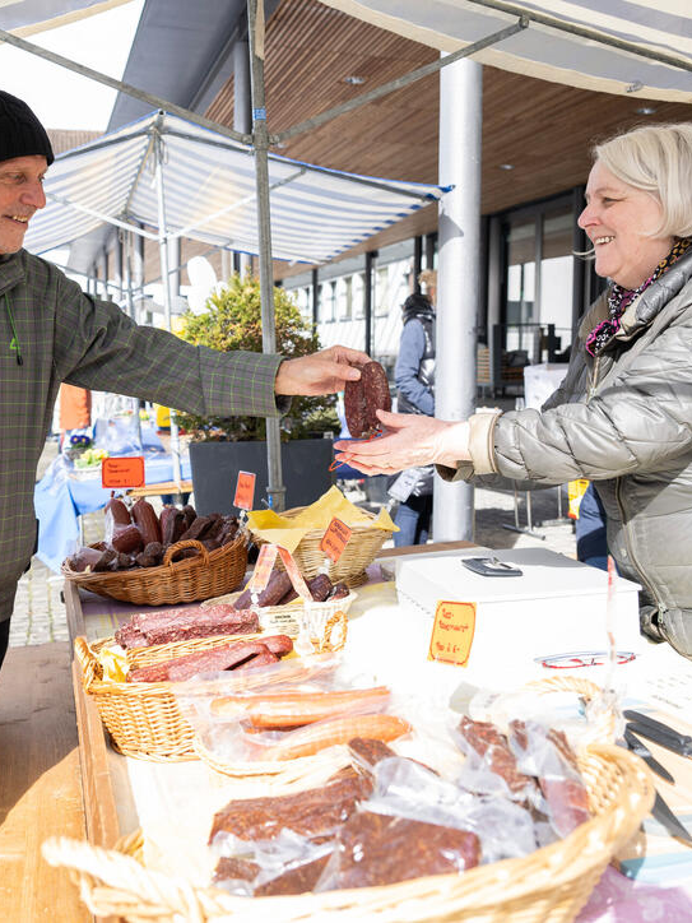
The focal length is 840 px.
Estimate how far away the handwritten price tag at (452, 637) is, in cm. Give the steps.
Opposite edges: (458, 601), (446, 664)
True size ≈ 13.4 cm
Apparent size = sqrt((458 - 446)^2 + (664 - 601)^2) = 64 px
Depth = focal length * true size / apparent size = 840 * 13.4 / 64 = 175.9 cm
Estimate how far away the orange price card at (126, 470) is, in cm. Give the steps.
Opposite edges: (101, 472), (145, 472)
True size ≈ 19.3 cm
Apparent size = 145 - 101 = 44 px
Depth = focal length * true size / apparent size = 840 * 19.3 / 44 = 368.5 cm
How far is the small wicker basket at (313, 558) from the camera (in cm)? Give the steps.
Opposite edges: (251, 525), (378, 556)
True size ≈ 37.7 cm
Apparent size = sqrt((378 - 251)^2 + (556 - 525)^2) = 131 px
Depth = focal length * true size / apparent size = 840 * 37.7 / 131 = 241.7 cm
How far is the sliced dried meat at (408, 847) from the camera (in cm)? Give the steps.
Opposite edges: (327, 863), (481, 853)
True size ≈ 16.8 cm
Apparent size = sqrt((481 - 327)^2 + (863 - 853)^2) = 154 px
Depth = focal length * true size / apparent size = 840 * 16.8 / 154 = 91.6 cm
